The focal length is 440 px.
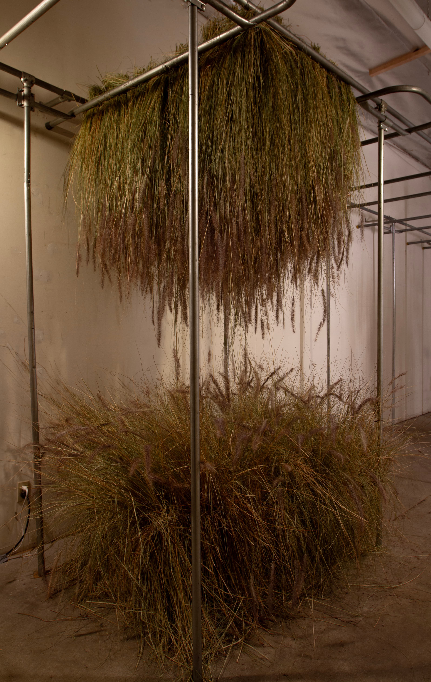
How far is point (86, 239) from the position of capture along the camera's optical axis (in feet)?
4.59

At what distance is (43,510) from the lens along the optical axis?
1.30 m

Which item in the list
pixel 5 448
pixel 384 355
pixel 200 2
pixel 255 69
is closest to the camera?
pixel 200 2

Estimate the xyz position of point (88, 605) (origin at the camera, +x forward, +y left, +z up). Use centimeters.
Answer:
(119, 34, -72)

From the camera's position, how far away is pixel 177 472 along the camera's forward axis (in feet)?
3.82

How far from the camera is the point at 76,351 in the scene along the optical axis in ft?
5.62

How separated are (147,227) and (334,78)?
68 cm

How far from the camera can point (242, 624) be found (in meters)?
1.06

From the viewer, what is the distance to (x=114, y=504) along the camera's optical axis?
113cm

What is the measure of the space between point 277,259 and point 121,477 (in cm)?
75

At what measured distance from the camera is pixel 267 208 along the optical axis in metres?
1.16

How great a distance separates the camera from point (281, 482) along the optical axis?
118 centimetres

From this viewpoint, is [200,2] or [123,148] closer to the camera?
[200,2]

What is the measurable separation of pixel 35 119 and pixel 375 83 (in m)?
2.35

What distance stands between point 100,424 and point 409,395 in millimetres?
3347

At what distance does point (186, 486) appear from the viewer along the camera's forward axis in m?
1.09

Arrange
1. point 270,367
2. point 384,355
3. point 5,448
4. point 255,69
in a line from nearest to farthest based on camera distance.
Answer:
point 255,69 → point 5,448 → point 270,367 → point 384,355

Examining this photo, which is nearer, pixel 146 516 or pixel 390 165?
pixel 146 516

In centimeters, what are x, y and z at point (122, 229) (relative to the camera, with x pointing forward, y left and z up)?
(129, 27, 33)

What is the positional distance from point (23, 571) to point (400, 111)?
3.63 meters

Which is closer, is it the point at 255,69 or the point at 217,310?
the point at 255,69

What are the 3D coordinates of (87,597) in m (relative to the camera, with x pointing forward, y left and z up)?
(1.22, 0.36, -0.71)

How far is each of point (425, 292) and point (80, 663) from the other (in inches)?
161
